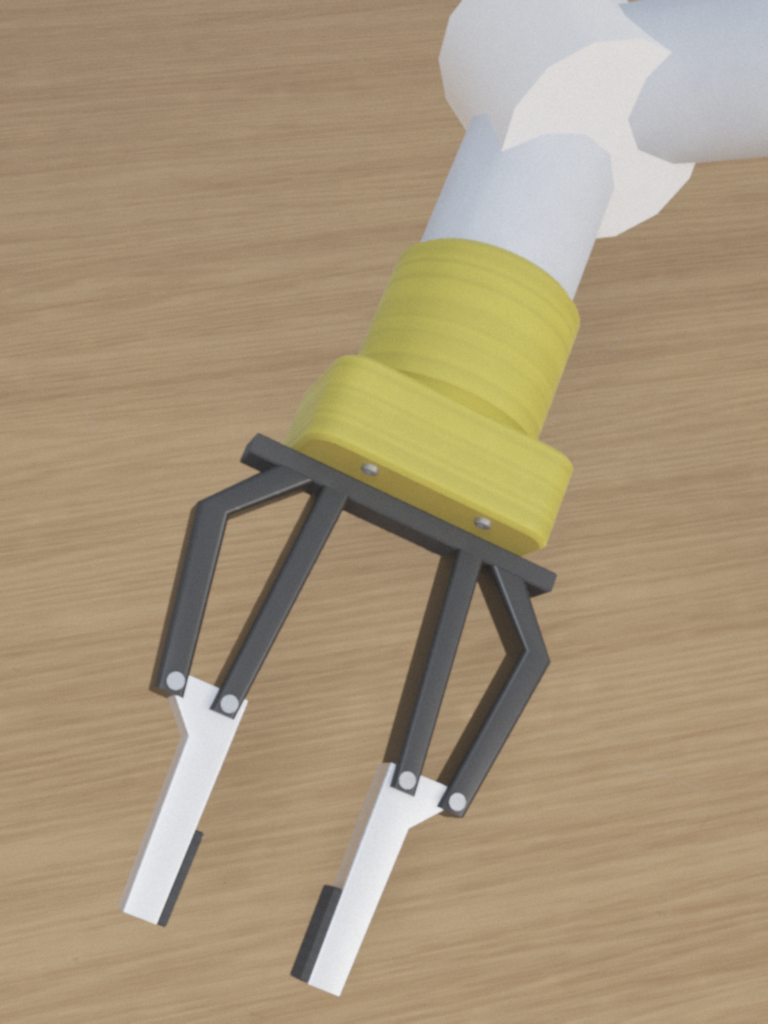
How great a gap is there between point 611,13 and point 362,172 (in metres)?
0.49

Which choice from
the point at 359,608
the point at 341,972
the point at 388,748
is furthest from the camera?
the point at 359,608

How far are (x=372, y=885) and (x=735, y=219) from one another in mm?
585

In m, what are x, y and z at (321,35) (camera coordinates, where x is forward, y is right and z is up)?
(1.052, -0.046, 0.349)

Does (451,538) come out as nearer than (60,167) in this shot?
Yes

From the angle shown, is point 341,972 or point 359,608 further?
point 359,608

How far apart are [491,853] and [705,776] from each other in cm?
8.8

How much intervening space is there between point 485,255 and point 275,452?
0.08m

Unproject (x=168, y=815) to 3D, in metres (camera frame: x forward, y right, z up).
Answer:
(0.361, -0.054, -0.076)

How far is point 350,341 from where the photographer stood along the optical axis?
2.448 feet

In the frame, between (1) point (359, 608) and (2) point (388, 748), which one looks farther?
(1) point (359, 608)

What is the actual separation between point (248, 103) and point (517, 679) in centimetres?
66.5

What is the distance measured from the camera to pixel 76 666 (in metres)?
0.57

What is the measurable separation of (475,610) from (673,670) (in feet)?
0.28

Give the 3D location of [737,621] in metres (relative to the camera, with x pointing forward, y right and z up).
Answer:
(0.591, 0.145, -0.045)

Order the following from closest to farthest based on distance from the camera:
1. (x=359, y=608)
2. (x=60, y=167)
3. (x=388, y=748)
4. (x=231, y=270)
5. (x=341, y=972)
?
(x=341, y=972) → (x=388, y=748) → (x=359, y=608) → (x=231, y=270) → (x=60, y=167)

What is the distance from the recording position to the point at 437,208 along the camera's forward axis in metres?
0.42

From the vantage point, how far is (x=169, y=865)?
1.178 ft

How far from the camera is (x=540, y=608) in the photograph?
596 millimetres

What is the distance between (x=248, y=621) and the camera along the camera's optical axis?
385mm

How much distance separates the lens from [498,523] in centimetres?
38.2

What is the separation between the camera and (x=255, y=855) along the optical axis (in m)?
0.50

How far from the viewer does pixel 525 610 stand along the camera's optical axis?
0.40 meters
